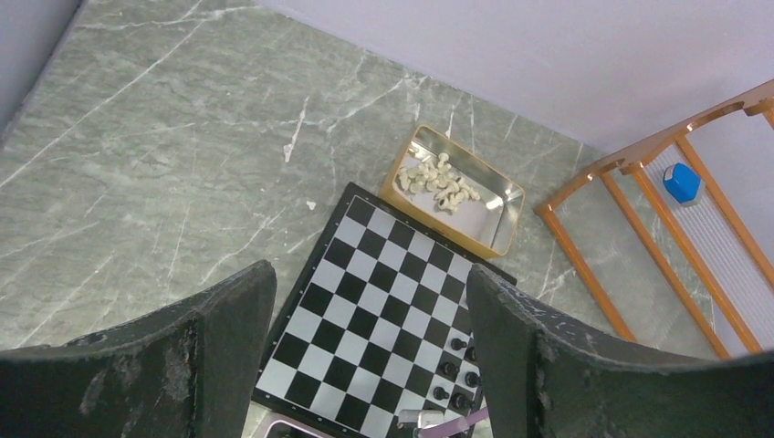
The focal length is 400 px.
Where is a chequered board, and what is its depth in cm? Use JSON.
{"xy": [371, 318], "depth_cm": 48.4}
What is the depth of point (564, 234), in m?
0.623
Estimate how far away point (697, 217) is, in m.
0.554
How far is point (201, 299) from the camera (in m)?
0.101
